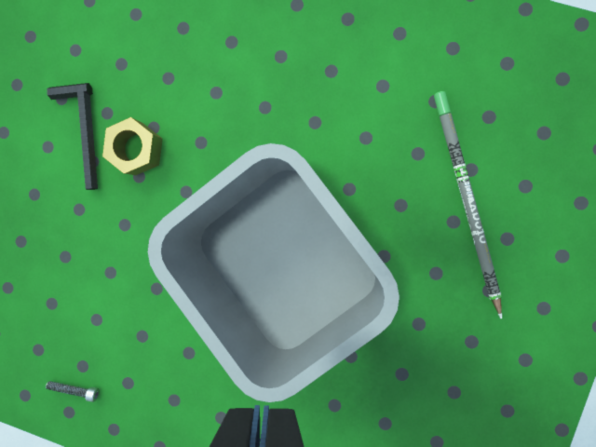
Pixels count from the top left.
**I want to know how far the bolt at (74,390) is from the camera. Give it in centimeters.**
Approximately 31.4 centimeters.

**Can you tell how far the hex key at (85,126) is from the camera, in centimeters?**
Roughly 30.7 centimeters.

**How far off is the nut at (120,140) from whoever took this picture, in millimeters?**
303 millimeters.

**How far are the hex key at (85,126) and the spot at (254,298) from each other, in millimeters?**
Just about 165 millimeters.

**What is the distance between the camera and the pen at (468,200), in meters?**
I'd estimate 0.283 meters.

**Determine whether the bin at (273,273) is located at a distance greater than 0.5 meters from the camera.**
Nope

